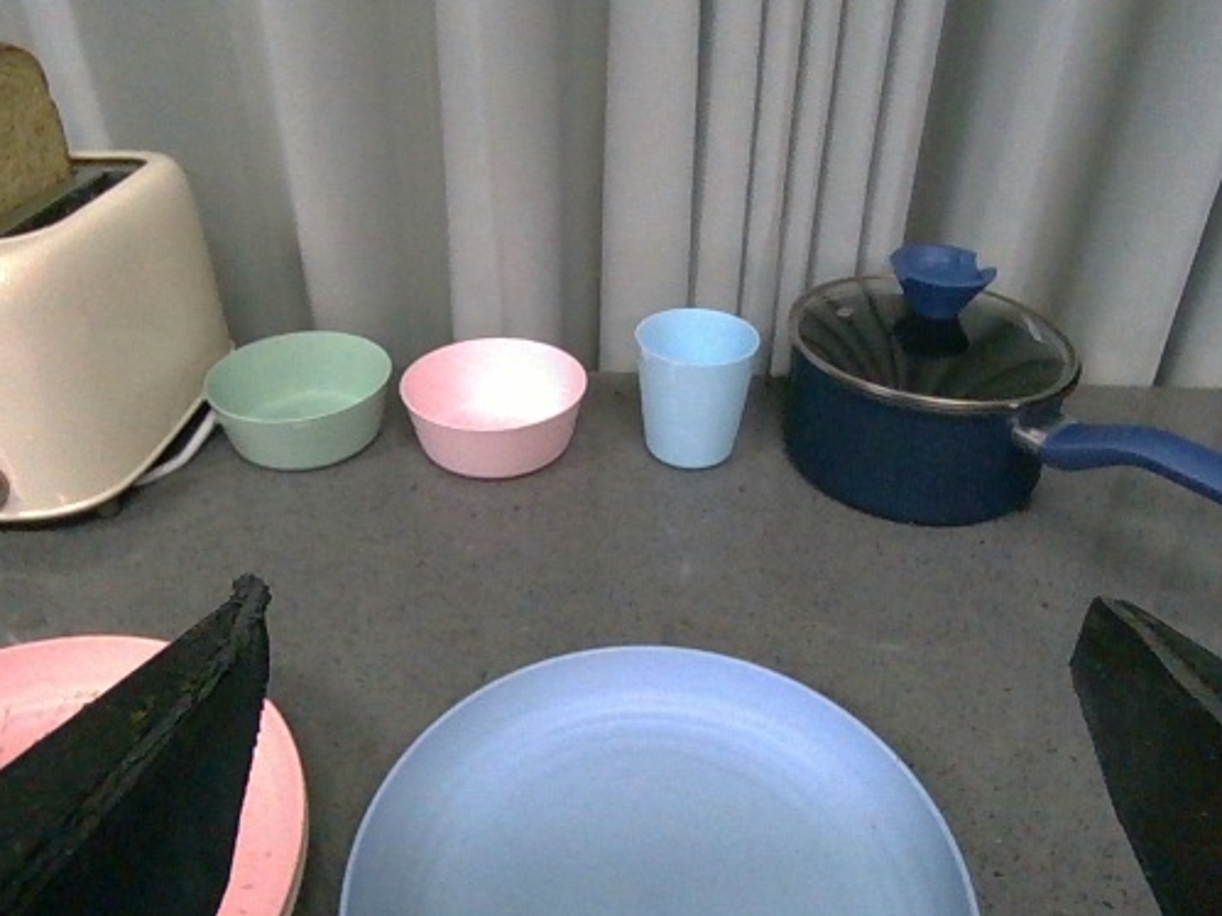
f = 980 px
If the long handle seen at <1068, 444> gets towed away from the middle of the image, which side goes first, right or left? Answer: Right.
If the goal is to get the long handle farther from the photo's vertical midline, should I tap its left or right side? Answer: Left.
To make the centring error on the green bowl seen at <297, 400> worse, should the camera be rotated left or right? Answer: Right.
